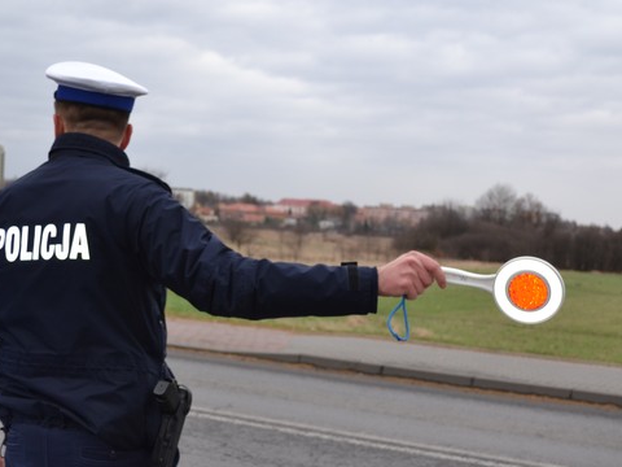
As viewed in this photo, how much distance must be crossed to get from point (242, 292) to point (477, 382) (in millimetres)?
10091

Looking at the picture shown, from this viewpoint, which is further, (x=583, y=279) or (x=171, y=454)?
(x=583, y=279)

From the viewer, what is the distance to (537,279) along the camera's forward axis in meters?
2.24

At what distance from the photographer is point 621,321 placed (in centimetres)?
2560

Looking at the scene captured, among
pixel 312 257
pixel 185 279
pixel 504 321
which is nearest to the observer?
pixel 185 279

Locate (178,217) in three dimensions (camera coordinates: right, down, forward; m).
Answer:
(-0.32, -0.04, 2.13)

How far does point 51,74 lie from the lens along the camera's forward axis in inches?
94.0

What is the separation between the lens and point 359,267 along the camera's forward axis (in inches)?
82.4

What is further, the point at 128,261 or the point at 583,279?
the point at 583,279

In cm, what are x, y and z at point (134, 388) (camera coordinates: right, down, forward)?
(-45, 39, 221)

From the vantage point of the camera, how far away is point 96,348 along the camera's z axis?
2.19 metres

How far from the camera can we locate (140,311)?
224cm

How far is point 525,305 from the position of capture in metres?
2.22

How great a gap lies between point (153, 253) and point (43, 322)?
1.22 ft

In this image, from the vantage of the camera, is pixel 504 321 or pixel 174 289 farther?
pixel 504 321

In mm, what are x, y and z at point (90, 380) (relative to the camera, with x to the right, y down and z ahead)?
(-558, 372, 2188)

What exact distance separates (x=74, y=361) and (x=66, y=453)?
238mm

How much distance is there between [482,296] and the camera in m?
32.1

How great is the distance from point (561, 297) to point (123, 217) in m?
1.11

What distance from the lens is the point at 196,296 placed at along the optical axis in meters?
2.09

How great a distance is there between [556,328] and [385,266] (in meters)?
20.5

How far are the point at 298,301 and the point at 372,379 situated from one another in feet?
32.4

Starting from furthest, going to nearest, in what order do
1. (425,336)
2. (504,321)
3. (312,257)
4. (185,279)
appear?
(312,257) > (504,321) > (425,336) > (185,279)
